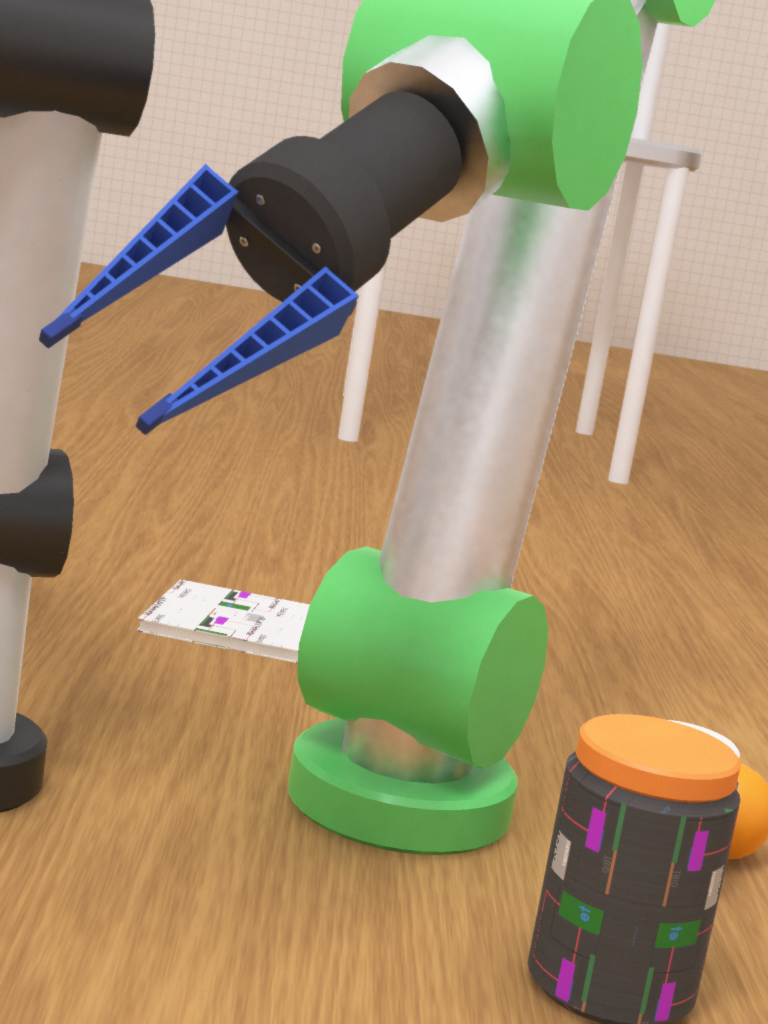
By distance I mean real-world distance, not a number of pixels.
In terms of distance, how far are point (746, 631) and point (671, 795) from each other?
846mm

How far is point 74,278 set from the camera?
887 mm

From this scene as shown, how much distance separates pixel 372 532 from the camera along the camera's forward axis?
176.8cm

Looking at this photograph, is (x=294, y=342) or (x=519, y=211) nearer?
(x=294, y=342)

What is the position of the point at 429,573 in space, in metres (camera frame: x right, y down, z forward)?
(0.027, 0.037, 0.989)

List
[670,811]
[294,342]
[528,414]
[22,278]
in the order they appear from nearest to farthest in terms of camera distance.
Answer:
[294,342] < [670,811] < [22,278] < [528,414]

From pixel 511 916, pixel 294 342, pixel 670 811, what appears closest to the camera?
pixel 294 342

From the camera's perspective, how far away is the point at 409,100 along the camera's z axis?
0.785 meters

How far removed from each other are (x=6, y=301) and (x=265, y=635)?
512 mm

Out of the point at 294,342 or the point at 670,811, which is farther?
the point at 670,811

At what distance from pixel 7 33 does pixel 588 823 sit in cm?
47.8

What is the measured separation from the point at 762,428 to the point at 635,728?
228.6 centimetres

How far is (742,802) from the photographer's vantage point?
1026 millimetres

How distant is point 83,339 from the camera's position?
2784 millimetres

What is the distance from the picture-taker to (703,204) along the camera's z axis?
398.3 cm

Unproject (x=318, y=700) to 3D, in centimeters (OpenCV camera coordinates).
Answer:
(-4.1, 11.7, 102.5)

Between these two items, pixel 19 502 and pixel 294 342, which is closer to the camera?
pixel 294 342

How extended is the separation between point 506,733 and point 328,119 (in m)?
3.109

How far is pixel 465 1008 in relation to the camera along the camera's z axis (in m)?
0.821

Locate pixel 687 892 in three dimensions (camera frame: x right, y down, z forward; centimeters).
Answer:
(14.9, 18.7, 80.9)

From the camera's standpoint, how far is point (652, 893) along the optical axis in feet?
2.639

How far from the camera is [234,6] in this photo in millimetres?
3874

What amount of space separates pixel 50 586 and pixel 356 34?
69.6 cm
